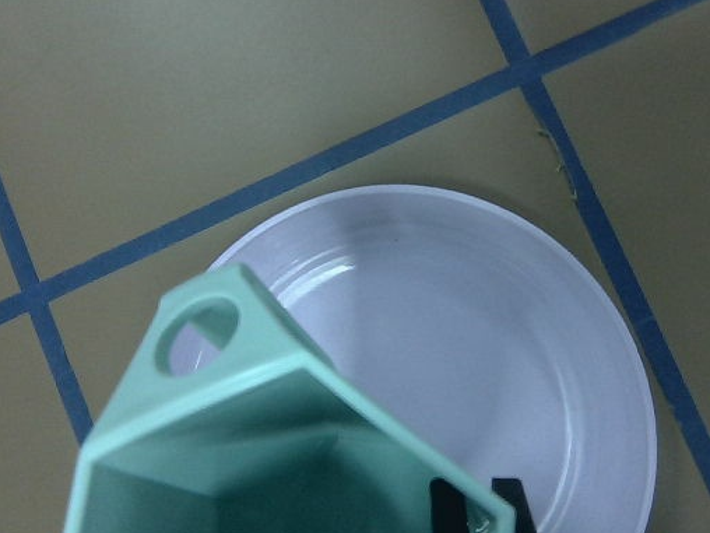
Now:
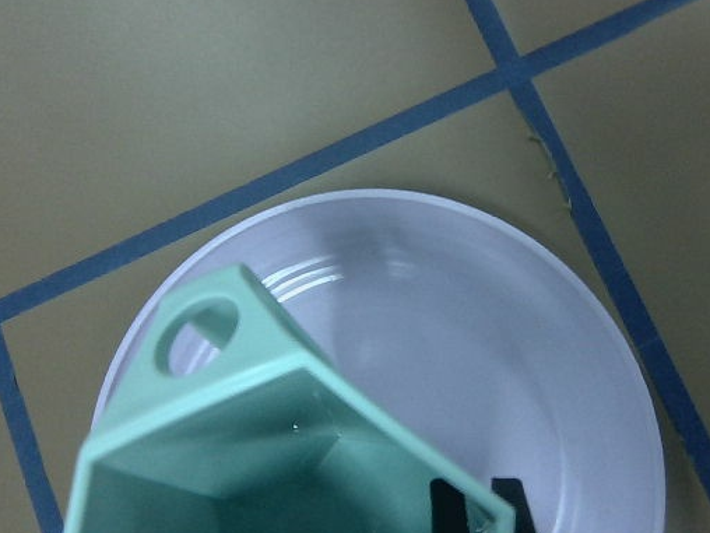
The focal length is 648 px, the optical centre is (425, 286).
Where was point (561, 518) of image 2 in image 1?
[563, 476]
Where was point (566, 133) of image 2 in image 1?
[572, 129]
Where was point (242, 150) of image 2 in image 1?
[270, 141]
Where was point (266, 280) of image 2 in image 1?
[298, 265]
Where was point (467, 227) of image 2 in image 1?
[483, 219]
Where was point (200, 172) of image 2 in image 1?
[231, 162]
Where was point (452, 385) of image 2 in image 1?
[467, 360]
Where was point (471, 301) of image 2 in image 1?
[485, 285]
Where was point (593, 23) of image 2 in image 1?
[598, 23]
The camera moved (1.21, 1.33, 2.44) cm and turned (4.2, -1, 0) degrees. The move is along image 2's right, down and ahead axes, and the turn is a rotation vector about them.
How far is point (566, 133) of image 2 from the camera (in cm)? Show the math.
In image 1: (572, 129)
Lens distortion: small
Without the rotation = (572, 129) rotated by (-4.2, 1, 0) degrees = (582, 178)
Disparity in y = 178 − 133 = 45 px
Pixels from centre = 178 − 286 = -108 px
Depth = (focal length × move down − pixels from centre × move ahead) ÷ disparity = (648 × 1.33 − (-108) × 2.44) ÷ 45 = (861.84 − (-263.52)) ÷ 45 = 1125.36 ÷ 45 = 25.0 cm
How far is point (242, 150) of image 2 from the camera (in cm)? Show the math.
In image 1: (270, 141)
Lens distortion: small
Without the rotation = (270, 141) rotated by (-4.2, 1, 0) degrees = (284, 191)
Disparity in x = 284 − 242 = 42 px
Pixels from centre = 284 − 425 = -141 px
Depth = (focal length × move right − pixels from centre × move ahead) ÷ disparity = (648 × 1.21 − (-141) × 2.44) ÷ 42 = (784.08 − (-344.04)) ÷ 42 = 1128.12 ÷ 42 = 26.9 cm
